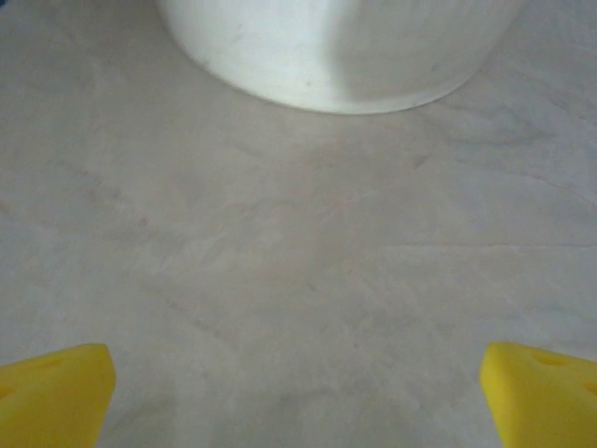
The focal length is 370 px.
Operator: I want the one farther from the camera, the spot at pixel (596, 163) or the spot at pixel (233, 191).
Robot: The spot at pixel (596, 163).
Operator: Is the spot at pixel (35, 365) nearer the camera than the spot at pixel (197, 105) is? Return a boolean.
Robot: True
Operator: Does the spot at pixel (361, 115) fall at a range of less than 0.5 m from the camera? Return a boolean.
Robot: True
